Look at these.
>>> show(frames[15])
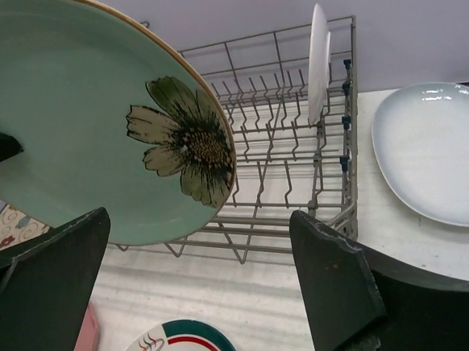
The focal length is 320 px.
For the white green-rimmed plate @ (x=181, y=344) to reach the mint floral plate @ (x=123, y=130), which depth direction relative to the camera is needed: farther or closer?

closer

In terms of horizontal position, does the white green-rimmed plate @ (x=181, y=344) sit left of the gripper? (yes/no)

yes

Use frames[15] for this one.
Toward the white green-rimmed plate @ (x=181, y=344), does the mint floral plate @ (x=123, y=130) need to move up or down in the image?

down

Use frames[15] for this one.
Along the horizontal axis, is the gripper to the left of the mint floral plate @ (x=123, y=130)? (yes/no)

no

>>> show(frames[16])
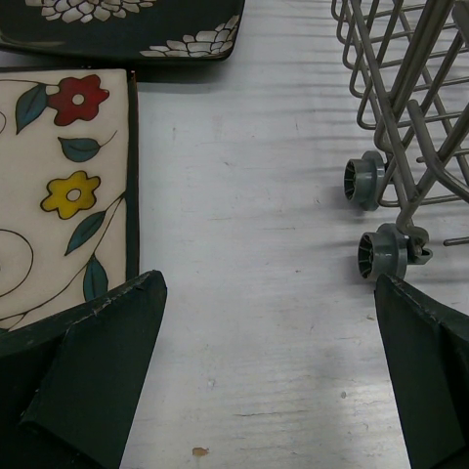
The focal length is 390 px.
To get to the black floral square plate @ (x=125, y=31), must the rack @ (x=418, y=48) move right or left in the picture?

left

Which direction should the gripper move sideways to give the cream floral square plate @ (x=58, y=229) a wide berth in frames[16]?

right

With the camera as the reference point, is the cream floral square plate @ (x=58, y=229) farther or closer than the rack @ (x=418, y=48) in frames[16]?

farther

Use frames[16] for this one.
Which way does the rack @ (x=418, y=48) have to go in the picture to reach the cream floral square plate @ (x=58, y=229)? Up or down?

down

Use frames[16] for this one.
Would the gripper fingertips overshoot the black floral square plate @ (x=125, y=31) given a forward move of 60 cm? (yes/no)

yes

